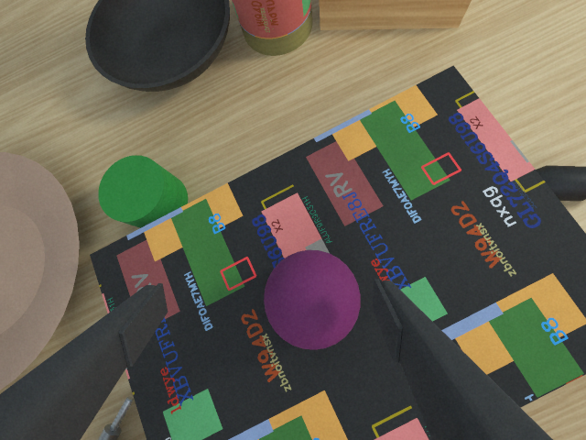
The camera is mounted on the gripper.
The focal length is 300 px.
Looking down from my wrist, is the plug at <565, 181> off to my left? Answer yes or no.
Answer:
no
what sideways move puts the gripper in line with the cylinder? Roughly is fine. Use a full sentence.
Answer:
The horizontal offset in the image from the tool tip to the cylinder is 8 cm left.
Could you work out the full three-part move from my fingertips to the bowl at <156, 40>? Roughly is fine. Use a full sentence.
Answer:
My fingers reach the bowl at <156, 40> once I move 9 cm left, 11 cm up and 17 cm forward.
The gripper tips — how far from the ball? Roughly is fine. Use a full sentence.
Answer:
Measured at the fingertips, my distance to the ball is 2 cm.
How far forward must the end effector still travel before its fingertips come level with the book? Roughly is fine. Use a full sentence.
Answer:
The along-axis distance from the fingertips to the book works out to 6 cm.
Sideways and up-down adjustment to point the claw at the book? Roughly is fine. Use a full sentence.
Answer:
In the plane at right angles to the fingers, the tool must move to align with the book by 5 cm right and 1 cm up.
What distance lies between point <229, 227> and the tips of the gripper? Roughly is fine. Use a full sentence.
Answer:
The gap between the jaw tips and point <229, 227> is about 7 cm.
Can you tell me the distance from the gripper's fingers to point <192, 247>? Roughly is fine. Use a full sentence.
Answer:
Point <192, 247> lies roughly 8 cm from the fingertips.
